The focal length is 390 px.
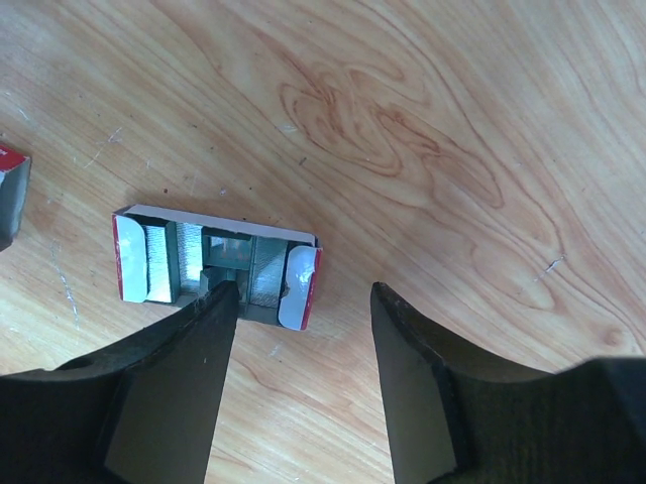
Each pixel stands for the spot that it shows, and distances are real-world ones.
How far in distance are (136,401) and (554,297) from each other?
5.85 inches

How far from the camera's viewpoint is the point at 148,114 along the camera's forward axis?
12.6 cm

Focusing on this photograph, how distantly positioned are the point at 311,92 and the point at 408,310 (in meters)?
0.071

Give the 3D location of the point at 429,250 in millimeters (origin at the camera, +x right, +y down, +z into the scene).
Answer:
(40, 4, 144)

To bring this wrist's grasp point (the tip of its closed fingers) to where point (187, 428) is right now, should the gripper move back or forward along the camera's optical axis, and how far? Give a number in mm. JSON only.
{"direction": "back", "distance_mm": 55}

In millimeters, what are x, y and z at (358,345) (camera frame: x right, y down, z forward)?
(17, 46, 169)

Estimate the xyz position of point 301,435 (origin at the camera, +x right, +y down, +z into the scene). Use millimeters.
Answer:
(-10, 101, 201)

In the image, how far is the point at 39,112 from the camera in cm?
12.8

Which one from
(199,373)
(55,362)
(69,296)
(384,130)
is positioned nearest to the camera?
(199,373)

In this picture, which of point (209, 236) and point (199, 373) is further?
point (209, 236)

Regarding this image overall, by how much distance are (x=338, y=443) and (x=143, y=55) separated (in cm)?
19.3

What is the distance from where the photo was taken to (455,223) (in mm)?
138

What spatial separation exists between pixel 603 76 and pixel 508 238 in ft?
0.185

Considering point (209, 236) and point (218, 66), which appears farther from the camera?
point (209, 236)

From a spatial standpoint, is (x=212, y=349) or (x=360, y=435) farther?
(x=360, y=435)

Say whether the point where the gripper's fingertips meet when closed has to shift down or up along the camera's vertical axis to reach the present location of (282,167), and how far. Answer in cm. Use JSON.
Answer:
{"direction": "up", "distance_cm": 4.4}

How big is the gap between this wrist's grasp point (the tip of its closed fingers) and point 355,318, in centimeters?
2.8

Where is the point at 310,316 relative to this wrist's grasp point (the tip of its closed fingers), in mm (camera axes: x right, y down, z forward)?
(2, 12, 14)

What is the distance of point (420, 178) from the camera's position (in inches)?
5.17

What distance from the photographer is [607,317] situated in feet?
0.505

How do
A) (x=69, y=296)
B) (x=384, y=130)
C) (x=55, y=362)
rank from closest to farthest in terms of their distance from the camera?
1. (x=384, y=130)
2. (x=69, y=296)
3. (x=55, y=362)

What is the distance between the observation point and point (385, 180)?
0.132m

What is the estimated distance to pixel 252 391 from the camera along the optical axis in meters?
0.187

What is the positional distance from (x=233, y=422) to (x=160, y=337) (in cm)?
13.1

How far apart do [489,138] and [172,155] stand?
104 mm

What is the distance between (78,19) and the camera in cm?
11.4

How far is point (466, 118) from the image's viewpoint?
12.1 centimetres
